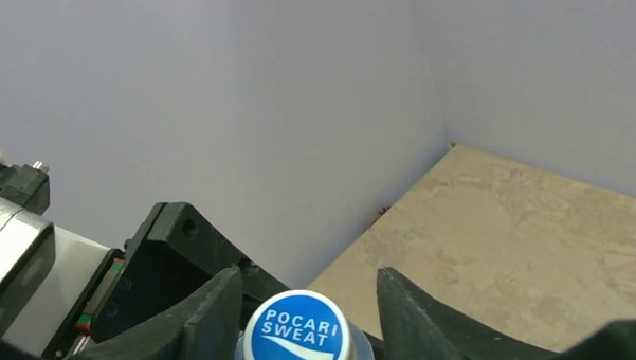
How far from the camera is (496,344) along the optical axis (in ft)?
0.255

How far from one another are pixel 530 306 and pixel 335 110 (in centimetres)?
42.0

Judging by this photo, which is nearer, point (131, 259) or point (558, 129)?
point (131, 259)

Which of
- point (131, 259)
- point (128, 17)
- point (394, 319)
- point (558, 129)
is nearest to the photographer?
point (394, 319)

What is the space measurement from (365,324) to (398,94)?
1.344 ft

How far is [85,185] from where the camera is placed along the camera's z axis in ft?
1.967

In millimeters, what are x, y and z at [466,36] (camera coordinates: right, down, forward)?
(245, -237, 752)

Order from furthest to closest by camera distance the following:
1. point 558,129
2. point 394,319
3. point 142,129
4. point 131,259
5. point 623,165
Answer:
point 558,129 → point 623,165 → point 142,129 → point 131,259 → point 394,319

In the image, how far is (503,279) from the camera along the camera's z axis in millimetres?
685

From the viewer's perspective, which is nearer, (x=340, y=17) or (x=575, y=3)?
(x=575, y=3)

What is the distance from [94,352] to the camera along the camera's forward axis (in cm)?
7.6

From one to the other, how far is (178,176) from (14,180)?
20.62 inches

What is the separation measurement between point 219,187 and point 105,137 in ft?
0.600

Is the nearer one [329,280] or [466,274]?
[466,274]

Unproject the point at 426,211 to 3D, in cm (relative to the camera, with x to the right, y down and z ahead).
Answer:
(20.0, 5.7, 84.6)

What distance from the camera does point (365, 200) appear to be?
88.5cm

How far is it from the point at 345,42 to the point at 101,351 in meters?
0.723

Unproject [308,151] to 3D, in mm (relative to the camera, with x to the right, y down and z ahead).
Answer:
(-16, -48, 778)

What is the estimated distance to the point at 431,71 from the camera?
0.873 m

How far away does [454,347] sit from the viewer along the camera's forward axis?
77 mm

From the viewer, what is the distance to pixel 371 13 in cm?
75.9

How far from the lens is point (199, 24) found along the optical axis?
2.014 feet

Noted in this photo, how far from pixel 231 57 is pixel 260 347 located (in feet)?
1.915
